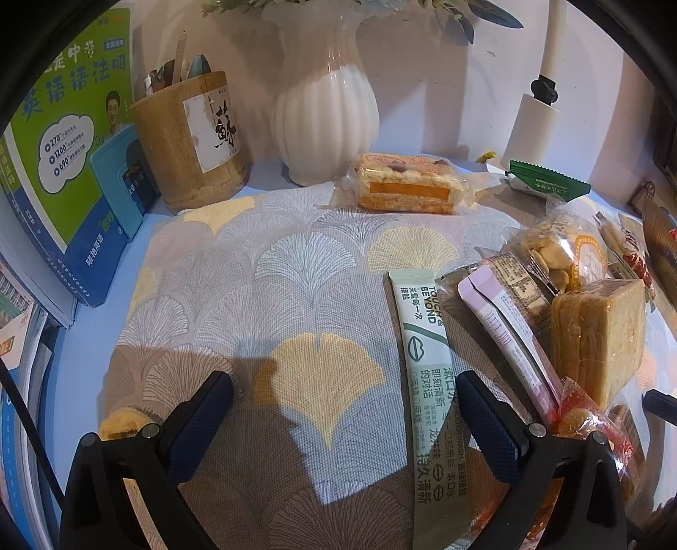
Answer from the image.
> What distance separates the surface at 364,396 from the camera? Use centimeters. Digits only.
10.3
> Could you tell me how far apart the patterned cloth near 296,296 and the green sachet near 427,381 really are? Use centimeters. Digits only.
7.6
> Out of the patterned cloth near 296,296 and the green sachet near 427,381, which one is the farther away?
patterned cloth
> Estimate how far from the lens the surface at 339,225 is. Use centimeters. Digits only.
16.2
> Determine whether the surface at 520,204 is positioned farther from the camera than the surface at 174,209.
no
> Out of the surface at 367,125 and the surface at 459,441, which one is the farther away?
surface at 367,125
